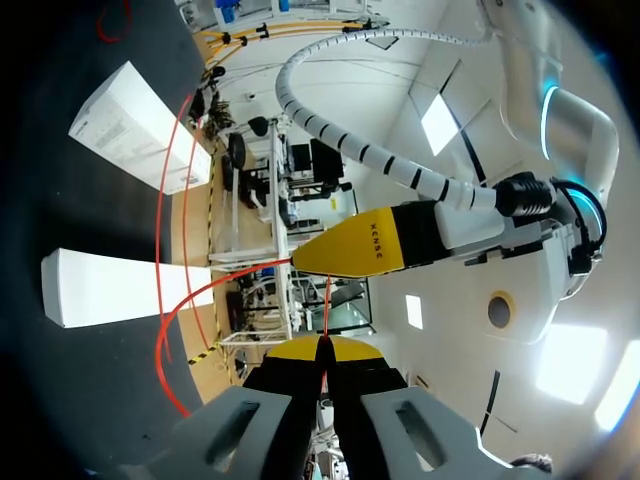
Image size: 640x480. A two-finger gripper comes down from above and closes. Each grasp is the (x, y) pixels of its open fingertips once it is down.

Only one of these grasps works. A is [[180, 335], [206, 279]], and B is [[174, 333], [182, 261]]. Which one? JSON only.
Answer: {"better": "B", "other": "slips"}

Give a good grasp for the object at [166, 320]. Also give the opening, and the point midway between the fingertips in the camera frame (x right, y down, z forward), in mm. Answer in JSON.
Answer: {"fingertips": [[182, 335], [187, 263]], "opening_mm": 75, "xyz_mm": [-141, 53, 170]}

